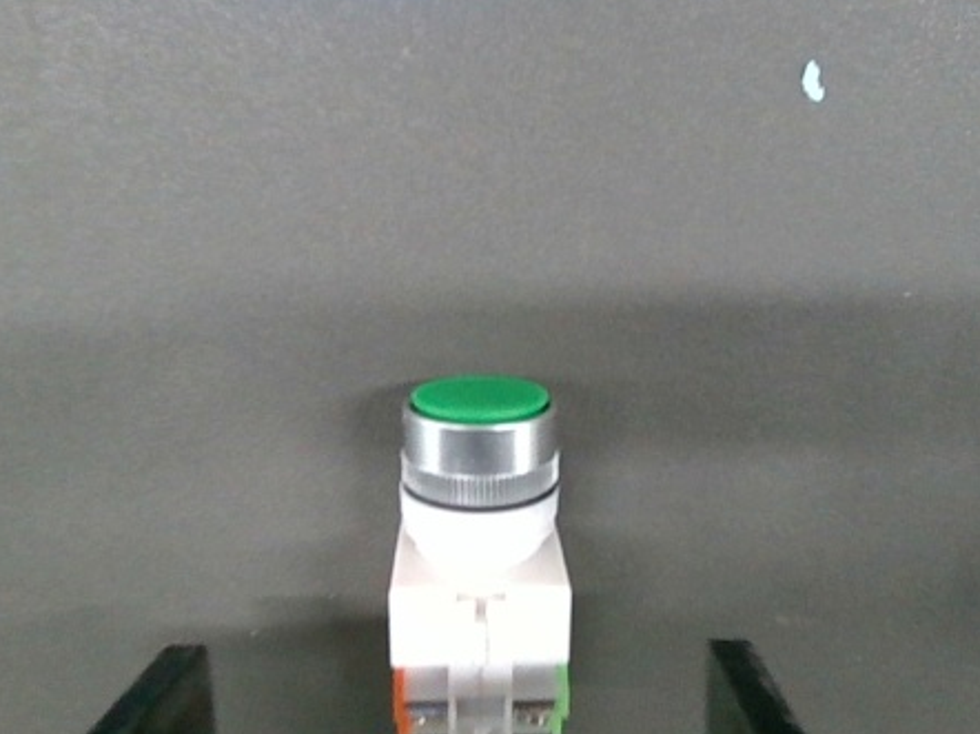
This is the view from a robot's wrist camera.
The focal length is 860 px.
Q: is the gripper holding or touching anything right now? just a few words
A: no, nothing
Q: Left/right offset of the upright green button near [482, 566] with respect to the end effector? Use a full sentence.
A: The left/right displacement of the upright green button near [482, 566] relative to the tool tip is 0.2 inches to the right.
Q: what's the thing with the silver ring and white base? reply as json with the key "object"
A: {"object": "push button switch"}
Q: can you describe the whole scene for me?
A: a push button switch with a round green top, a silver collar and a white body stands on a plain dark grey surface. the dark tips of the gripper show at the bottom edge, one on each side of it. there's also a small pale speck on the surface near the top right.
